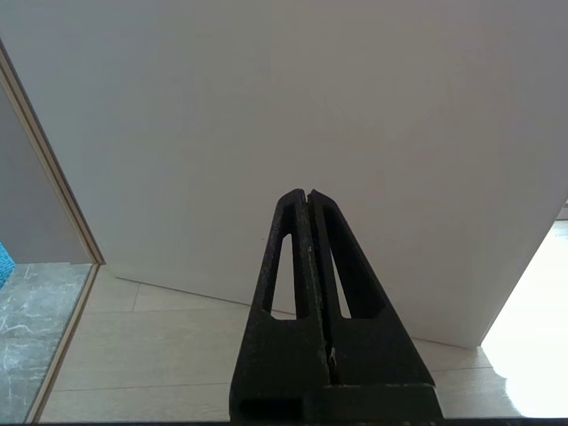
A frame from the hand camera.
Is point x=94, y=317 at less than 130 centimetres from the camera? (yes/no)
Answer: Yes.
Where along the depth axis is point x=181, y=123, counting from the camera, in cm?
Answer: 66.7 centimetres.
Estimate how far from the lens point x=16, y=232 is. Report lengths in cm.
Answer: 98.1 centimetres.
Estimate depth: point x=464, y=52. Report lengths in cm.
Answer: 49.8 centimetres.
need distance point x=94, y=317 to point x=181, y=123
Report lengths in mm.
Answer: 582 millimetres.
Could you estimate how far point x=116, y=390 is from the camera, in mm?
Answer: 805 millimetres.
